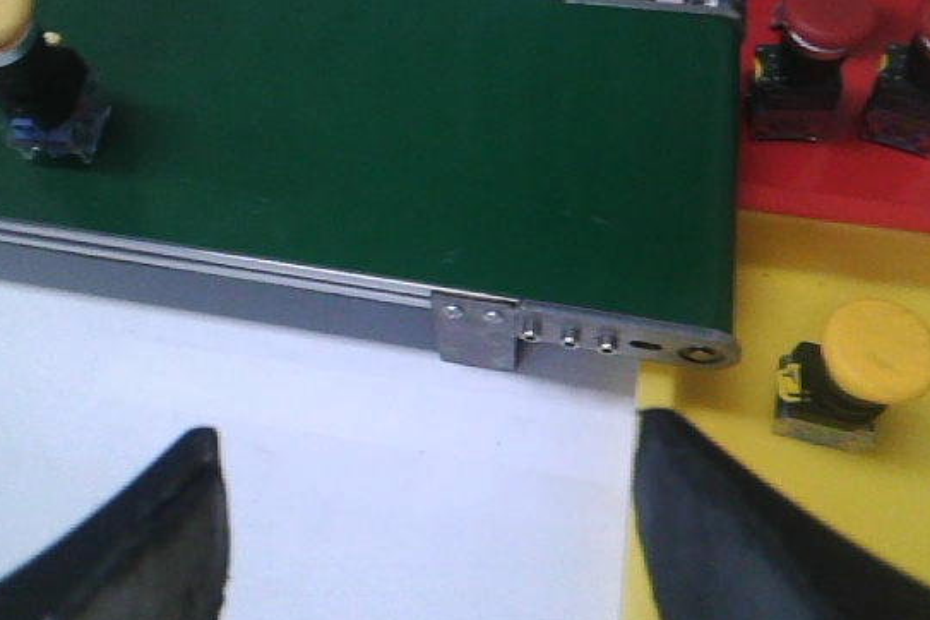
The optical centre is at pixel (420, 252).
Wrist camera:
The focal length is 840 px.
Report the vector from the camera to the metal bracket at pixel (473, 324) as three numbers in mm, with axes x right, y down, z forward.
[21, 28, 332]
